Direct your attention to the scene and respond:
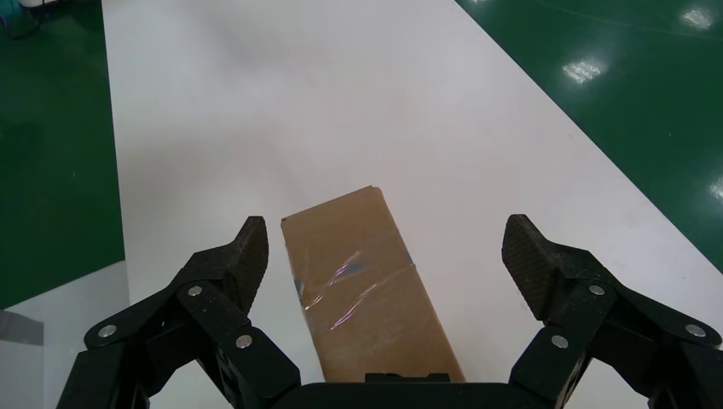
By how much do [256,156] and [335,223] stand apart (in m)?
0.356

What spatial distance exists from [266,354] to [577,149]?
51.3 cm

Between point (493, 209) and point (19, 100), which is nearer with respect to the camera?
point (493, 209)

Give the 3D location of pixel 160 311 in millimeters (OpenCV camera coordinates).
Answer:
(-52, 27, 95)

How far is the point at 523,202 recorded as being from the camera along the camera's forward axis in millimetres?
451

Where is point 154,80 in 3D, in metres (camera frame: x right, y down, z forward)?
(-0.333, -0.204, 0.587)

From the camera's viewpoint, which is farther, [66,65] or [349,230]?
[66,65]

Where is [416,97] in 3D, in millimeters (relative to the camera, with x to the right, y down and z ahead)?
(76, -160, 534)

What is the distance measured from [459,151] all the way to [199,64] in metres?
0.436

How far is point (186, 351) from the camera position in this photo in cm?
10.0

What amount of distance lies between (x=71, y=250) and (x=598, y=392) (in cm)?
149.0

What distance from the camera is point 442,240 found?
43.9 cm

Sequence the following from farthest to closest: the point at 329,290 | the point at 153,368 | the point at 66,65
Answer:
the point at 66,65 > the point at 329,290 > the point at 153,368

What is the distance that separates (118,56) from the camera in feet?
2.034

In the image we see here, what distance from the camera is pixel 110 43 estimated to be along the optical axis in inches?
25.04

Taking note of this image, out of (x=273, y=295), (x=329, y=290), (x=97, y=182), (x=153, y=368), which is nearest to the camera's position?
(x=153, y=368)

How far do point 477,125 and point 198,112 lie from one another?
0.405 m

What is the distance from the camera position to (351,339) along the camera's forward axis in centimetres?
15.5

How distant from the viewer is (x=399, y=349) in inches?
5.97

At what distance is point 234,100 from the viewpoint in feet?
1.816

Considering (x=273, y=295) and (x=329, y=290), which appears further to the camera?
(x=273, y=295)

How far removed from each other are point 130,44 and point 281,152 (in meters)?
0.377

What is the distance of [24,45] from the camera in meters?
1.793
